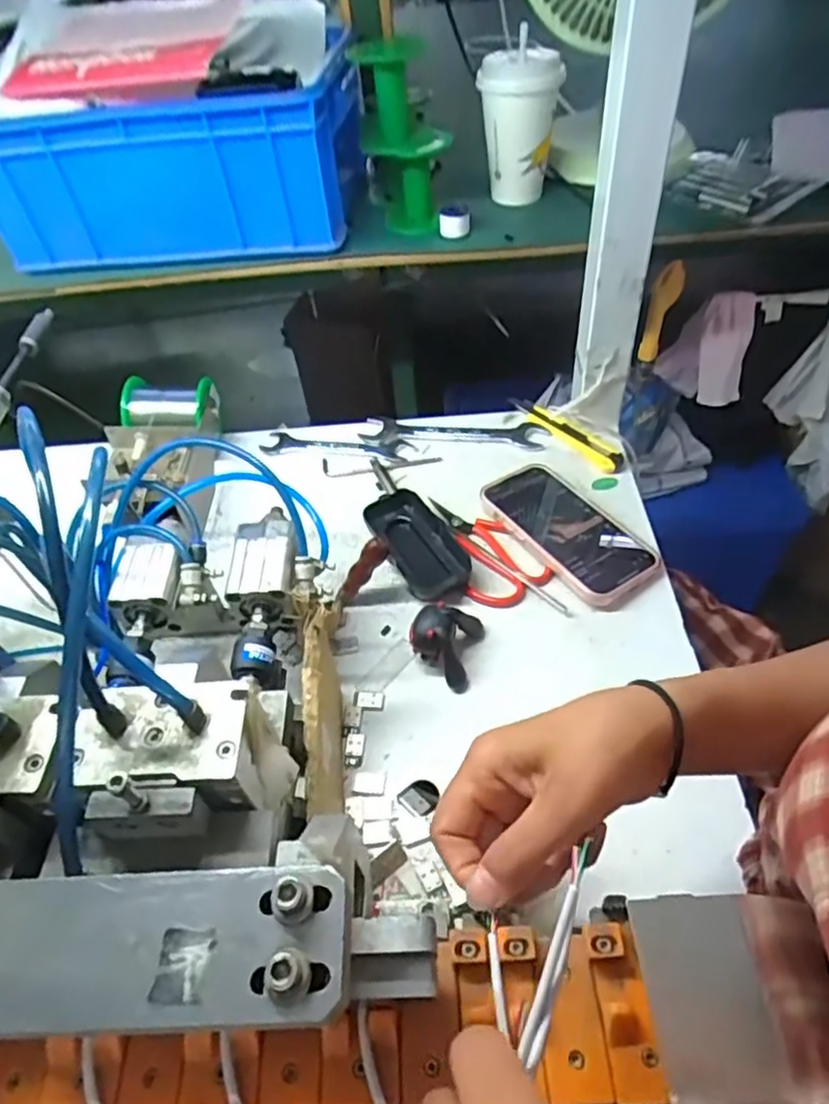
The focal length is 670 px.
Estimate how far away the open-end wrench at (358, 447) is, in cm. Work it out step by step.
Opposite edges: (260, 448), (406, 459)
Real span across the view ≈ 14.5 cm
Span in the image = √((406 − 260)² + (459 − 448)²) = 146 px
Distance = focal length × real span / span in the image = 670 × 14.5 / 146 = 66.5 cm
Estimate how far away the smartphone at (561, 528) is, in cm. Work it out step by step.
Opposite edges: (507, 475), (635, 592)
Real span across the view ≈ 14.5 cm
Span in the image = √((635 − 507)² + (592 − 475)²) = 173 px
Distance = focal length × real span / span in the image = 670 × 14.5 / 173 = 56.2 cm
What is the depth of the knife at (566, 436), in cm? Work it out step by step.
Opposite edges: (511, 401), (624, 467)
Real span across the view ≈ 12.5 cm
Span in the image = √((624 − 511)² + (467 − 401)²) = 131 px
Distance = focal length × real span / span in the image = 670 × 12.5 / 131 = 63.9 cm
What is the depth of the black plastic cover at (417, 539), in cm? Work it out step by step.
Opposite edges: (383, 495), (451, 597)
Real span across the view ≈ 10.1 cm
Span in the image = √((451 − 383)² + (597 − 495)²) = 123 px
Distance = focal length × real span / span in the image = 670 × 10.1 / 123 = 55.0 cm
